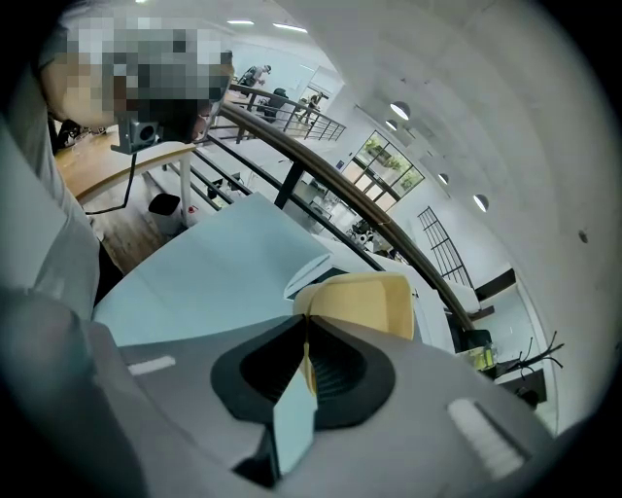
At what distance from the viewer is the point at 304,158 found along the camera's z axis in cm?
57.6

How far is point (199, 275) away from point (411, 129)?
729.8 centimetres

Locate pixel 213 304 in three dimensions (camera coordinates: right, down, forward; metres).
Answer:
(-0.258, 0.167, 0.348)

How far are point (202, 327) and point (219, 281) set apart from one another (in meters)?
0.136

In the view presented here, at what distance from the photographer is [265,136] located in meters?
0.566

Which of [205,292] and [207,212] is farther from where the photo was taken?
[207,212]

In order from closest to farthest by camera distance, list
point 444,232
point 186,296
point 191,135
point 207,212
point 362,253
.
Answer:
point 191,135, point 186,296, point 362,253, point 207,212, point 444,232

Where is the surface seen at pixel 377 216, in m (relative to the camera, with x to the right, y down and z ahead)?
(0.308, -0.121, 0.608)

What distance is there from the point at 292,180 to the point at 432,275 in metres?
0.902

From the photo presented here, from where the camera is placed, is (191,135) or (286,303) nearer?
(191,135)

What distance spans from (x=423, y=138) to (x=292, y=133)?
200.65 inches

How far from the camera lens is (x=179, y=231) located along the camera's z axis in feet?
3.475

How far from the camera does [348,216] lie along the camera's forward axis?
694.2cm

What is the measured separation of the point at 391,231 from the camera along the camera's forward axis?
618 millimetres

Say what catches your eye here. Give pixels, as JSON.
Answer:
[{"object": "container", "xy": [367, 302]}]

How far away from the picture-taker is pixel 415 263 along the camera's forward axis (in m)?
0.652

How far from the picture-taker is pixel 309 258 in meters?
0.609

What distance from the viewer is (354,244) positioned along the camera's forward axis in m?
0.772
